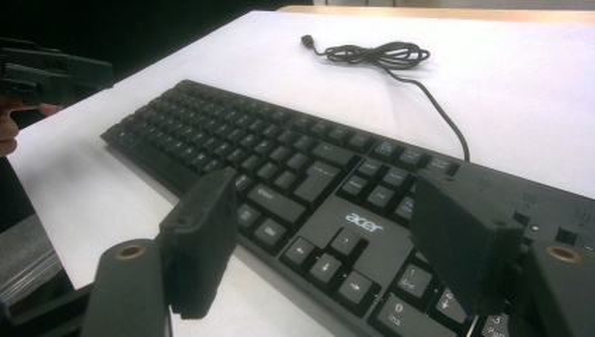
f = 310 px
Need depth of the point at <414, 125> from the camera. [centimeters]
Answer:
26.4 cm
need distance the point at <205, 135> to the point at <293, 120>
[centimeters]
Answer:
8.5 cm
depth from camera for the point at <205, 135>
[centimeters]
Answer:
28.6 cm
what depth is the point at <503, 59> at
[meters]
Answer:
0.309 m
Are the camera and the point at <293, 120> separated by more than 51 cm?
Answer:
no
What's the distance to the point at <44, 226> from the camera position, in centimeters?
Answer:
27.4 cm
